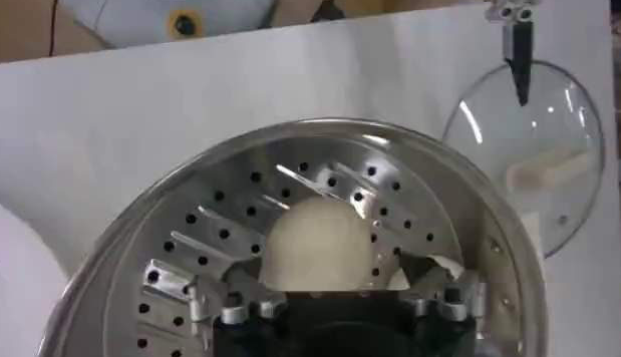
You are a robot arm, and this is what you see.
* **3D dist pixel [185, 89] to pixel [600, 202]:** 0.641 meters
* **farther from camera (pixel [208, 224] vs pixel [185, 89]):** pixel [185, 89]
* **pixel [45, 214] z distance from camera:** 0.330 meters
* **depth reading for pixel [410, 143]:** 0.182 meters
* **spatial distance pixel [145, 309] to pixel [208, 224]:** 0.071 meters
